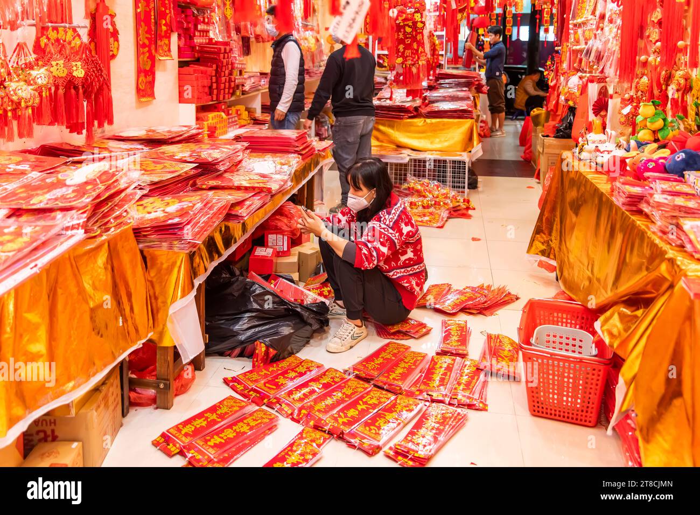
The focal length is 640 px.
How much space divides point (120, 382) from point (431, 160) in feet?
15.5

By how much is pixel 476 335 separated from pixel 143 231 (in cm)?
176

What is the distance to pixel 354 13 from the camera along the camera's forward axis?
2.57m

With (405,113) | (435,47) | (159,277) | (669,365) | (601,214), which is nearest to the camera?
(669,365)

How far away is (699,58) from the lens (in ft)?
10.2

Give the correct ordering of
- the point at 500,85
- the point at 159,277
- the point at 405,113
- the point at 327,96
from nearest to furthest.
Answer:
the point at 159,277, the point at 327,96, the point at 405,113, the point at 500,85

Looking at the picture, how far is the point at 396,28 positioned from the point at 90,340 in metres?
5.17

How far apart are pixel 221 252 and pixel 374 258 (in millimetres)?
721

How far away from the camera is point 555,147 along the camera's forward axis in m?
6.26

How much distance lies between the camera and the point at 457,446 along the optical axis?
7.57 feet

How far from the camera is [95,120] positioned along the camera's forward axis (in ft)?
10.4

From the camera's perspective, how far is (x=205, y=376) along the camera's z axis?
111 inches

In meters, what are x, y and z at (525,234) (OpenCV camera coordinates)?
(1.45, -0.19, 5.33)

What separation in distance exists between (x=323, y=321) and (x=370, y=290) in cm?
31

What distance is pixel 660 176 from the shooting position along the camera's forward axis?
106 inches

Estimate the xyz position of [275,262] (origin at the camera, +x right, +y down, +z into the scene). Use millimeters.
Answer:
(-454, 31, 3949)

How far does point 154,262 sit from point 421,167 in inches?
185

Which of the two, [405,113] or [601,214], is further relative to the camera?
[405,113]

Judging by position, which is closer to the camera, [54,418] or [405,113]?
[54,418]

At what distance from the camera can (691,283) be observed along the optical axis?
182 cm

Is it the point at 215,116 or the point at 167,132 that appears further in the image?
the point at 215,116

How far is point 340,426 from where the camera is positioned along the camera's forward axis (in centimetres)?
236

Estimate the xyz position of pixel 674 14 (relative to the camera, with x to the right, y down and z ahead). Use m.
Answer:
(1.62, -1.21, 3.22)
